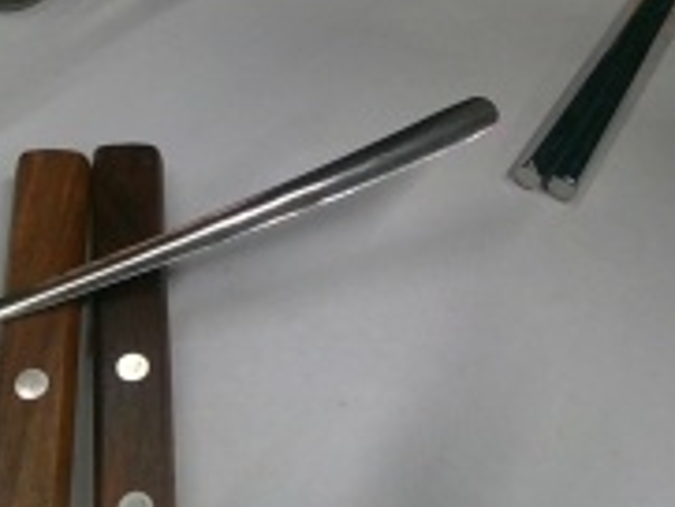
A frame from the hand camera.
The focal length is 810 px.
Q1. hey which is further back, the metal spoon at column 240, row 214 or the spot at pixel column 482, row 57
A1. spot at pixel column 482, row 57

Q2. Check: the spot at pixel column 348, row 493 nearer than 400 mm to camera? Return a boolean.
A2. true

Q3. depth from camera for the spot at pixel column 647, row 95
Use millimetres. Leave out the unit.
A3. 258

